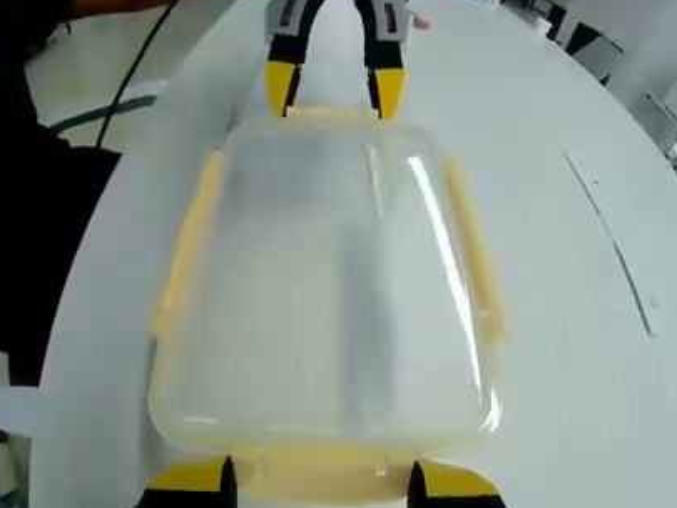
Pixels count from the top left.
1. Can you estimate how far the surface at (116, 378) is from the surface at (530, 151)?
~51.9 cm
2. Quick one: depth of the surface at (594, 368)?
~23.9 cm
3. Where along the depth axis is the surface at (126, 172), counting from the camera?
~29.3 cm
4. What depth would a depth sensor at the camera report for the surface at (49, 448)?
~14.6 cm
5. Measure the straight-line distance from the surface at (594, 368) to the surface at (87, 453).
~39.6 cm
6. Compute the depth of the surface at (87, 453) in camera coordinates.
~15.2 cm
